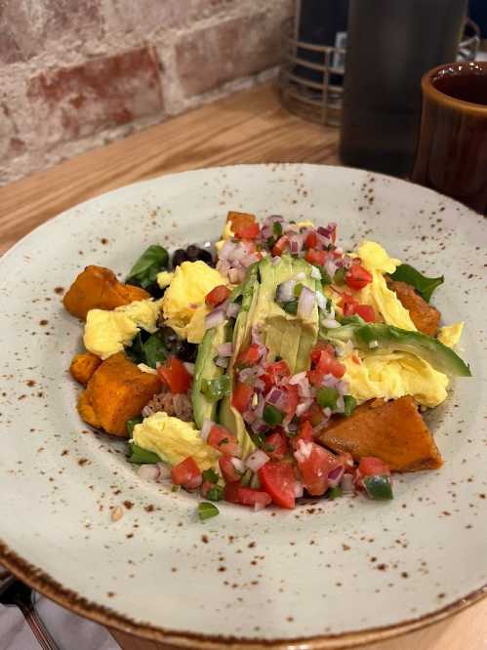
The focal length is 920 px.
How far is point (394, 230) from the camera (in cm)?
50.6
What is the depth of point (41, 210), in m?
0.567
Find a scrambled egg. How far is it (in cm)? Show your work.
Location: (394, 378)
Edge pixels: (346, 370), (446, 385)
Size in the image = sqrt((446 - 346)**2 + (385 - 370)**2) = 101 px
Real size ~ 4.5 cm
Distance from the camera = focal length * real size / size in the image = 920 * 4.5 / 101 = 41.0 cm
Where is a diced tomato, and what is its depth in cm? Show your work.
Location: (314, 467)
Edge pixels: (309, 442), (320, 494)
Size in the image = sqrt((320 - 309)**2 + (494 - 442)**2) = 53 px
Real size ~ 2.2 cm
Distance from the camera = focal length * real size / size in the image = 920 * 2.2 / 53 = 38.2 cm
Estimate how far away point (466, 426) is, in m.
0.392
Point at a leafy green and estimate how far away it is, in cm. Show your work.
Location: (417, 280)
Edge pixels: (395, 270), (435, 288)
Size in the image = sqrt((435 - 395)**2 + (288 - 270)**2) = 44 px
Real size ~ 2.2 cm
Distance from the camera = focal length * real size / size in the image = 920 * 2.2 / 44 = 46.0 cm
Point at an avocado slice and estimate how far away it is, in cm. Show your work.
Location: (239, 342)
Edge pixels: (243, 457), (249, 267)
Size in the image = sqrt((249 - 243)**2 + (457 - 267)**2) = 190 px
Real size ~ 8.4 cm
Distance from the camera = focal length * real size / size in the image = 920 * 8.4 / 190 = 40.7 cm
